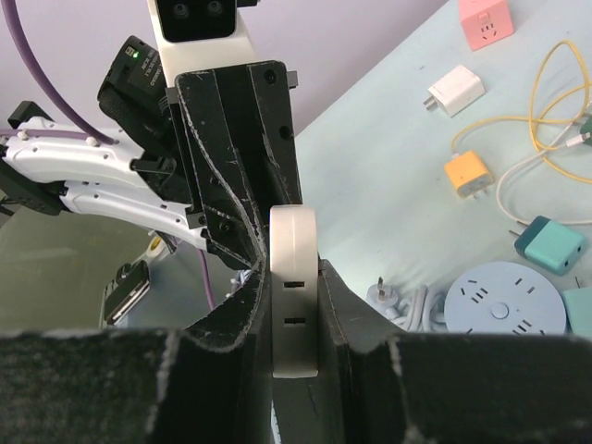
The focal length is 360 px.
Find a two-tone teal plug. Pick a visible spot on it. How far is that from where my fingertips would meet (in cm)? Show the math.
Where the fingertips would meet: at (297, 265), depth: about 14.9 cm
Two-tone teal plug: at (549, 244), depth: about 33.6 cm
Forward = object depth - fingertip depth = 33.6 - 14.9 = 18.7 cm
Right of the fingertips: about 23.6 cm
Down from the fingertips: about 0.2 cm
Straight-line distance = sqrt(forward^2 + right^2 + down^2) = sqrt(18.7^2 + 23.6^2 + 0.2^2) = 30.1 cm
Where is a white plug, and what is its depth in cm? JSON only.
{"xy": [459, 88], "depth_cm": 49.8}
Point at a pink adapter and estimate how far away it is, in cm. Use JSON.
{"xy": [486, 18], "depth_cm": 51.5}
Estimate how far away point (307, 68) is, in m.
0.713
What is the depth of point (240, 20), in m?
0.214
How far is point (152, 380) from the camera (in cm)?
3.3
